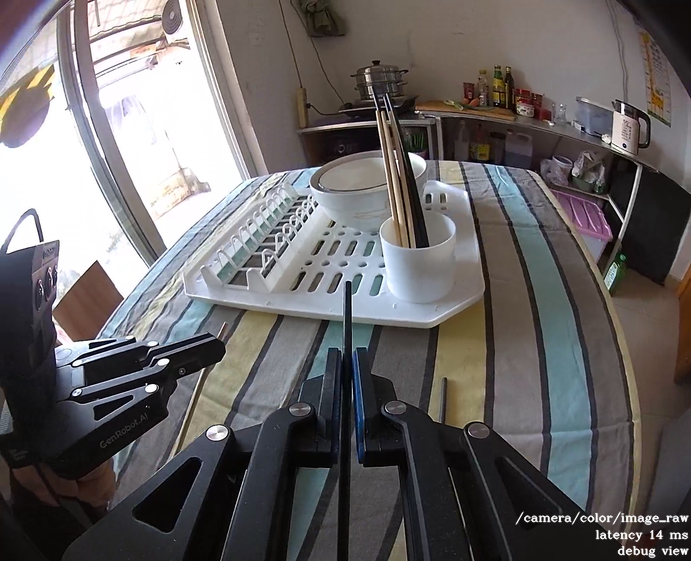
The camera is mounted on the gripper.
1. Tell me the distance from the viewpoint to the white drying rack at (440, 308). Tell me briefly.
About 222 mm.
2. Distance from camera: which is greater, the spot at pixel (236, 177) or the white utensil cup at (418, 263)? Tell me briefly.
The spot at pixel (236, 177) is more distant.
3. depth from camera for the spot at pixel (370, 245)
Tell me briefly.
327 mm, roughly.
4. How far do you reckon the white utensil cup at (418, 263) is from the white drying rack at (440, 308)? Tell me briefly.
That's roughly 48 mm.
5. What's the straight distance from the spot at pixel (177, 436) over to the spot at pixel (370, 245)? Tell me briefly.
Around 306 mm, point to point.
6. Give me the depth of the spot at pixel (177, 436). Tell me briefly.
The camera is 188 mm from the spot at pixel (177, 436).
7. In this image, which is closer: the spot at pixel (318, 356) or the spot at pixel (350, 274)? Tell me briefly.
The spot at pixel (318, 356) is closer to the camera.
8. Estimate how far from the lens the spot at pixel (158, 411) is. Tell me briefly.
100 mm, roughly.
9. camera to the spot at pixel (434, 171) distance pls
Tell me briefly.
It's roughly 462 mm from the lens.
